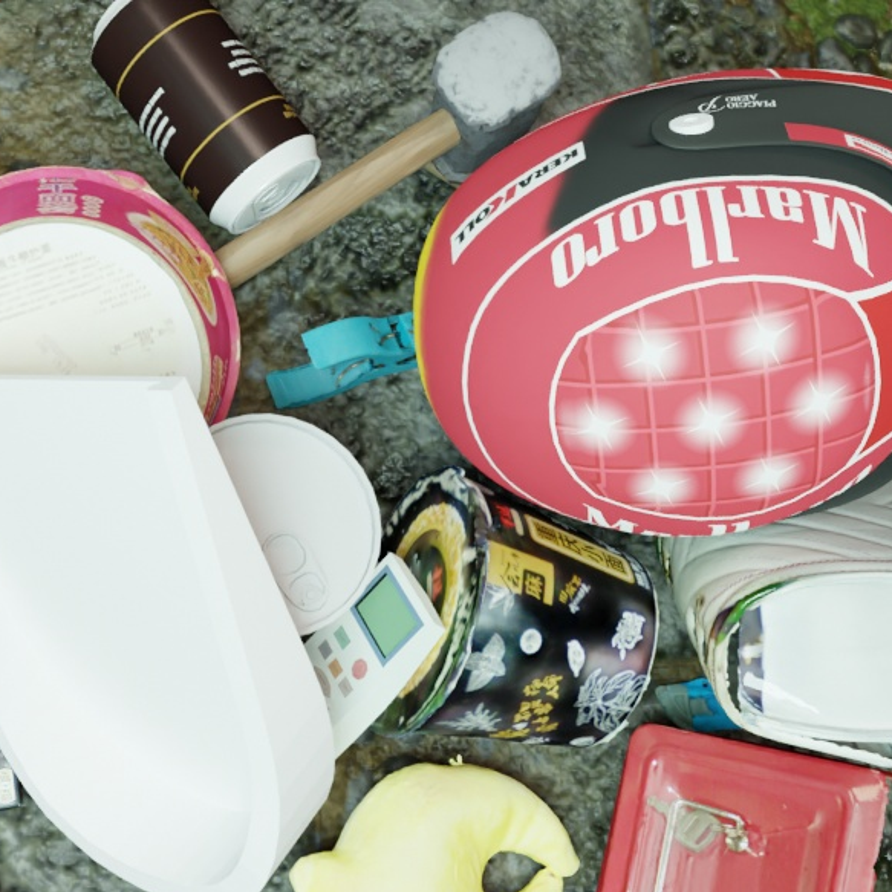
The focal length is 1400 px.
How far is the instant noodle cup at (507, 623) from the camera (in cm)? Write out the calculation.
Edge pixels: (418, 483), (618, 732)
True size ~ 16.0 cm
Apparent size = sqrt((618 - 418)**2 + (732 - 483)**2) = 319 px
Distance from the camera = focal length * true size / apparent size = 1400 * 16.0 / 319 = 70.2 cm
